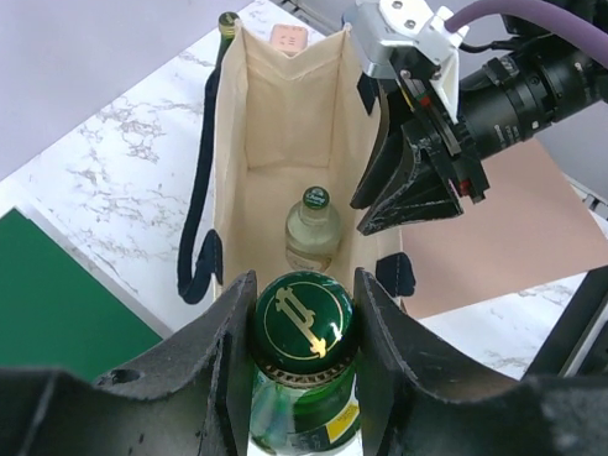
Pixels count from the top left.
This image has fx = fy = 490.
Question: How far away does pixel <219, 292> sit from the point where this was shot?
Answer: I'd estimate 15.0 in.

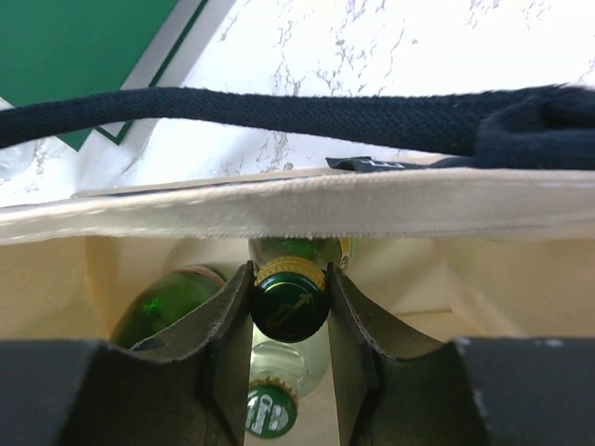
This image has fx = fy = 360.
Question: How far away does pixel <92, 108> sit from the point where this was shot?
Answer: I'd estimate 6.5 in.

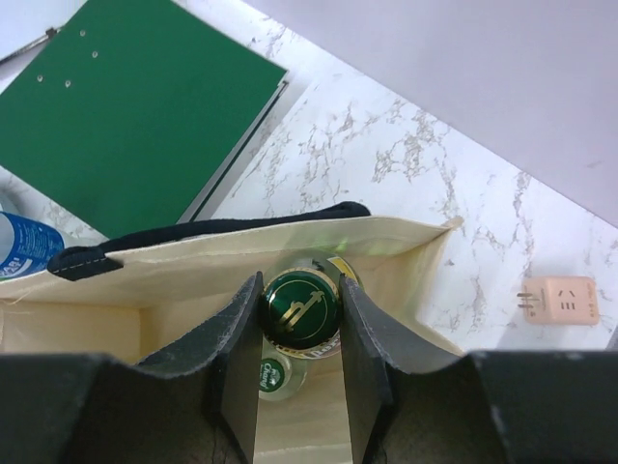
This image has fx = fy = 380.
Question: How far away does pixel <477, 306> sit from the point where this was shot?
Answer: I'd estimate 19.3 in.

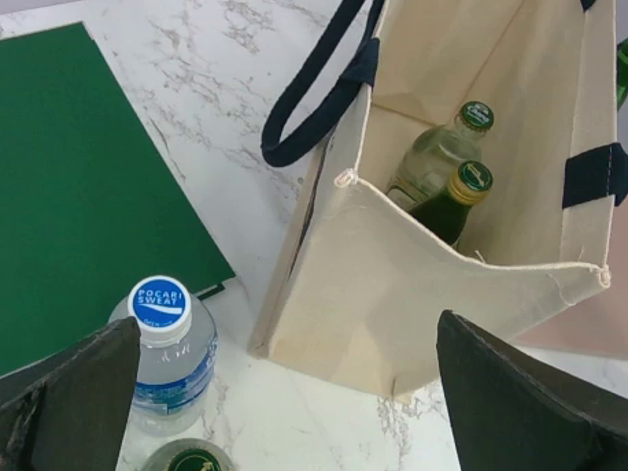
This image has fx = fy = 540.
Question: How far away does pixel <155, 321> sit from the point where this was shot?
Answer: I'd estimate 9.7 in.

